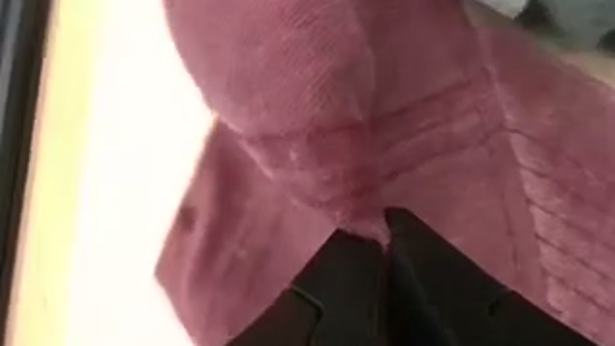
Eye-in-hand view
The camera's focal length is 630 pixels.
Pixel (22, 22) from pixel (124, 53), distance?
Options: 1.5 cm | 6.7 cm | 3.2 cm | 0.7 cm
6.7 cm

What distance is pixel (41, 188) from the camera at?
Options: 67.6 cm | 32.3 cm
32.3 cm

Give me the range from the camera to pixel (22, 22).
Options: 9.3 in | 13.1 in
13.1 in

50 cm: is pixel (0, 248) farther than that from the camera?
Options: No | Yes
No

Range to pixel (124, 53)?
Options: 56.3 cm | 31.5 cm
31.5 cm

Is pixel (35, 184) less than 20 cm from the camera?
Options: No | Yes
No

